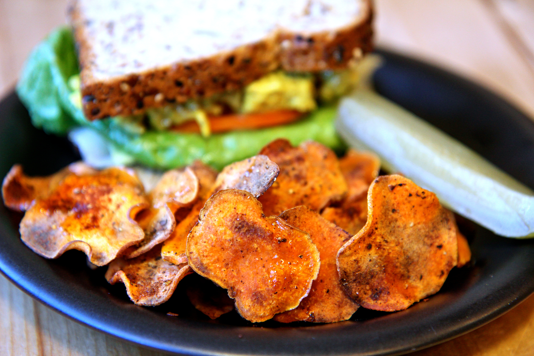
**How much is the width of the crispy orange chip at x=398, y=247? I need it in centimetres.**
My estimate is 4.4 centimeters.

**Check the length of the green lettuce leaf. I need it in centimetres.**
My estimate is 15.3 centimeters.

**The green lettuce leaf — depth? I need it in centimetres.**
It's roughly 27.4 centimeters from the lens.

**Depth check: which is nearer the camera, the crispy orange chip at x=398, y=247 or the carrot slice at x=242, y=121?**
Pretty sure it's the crispy orange chip.

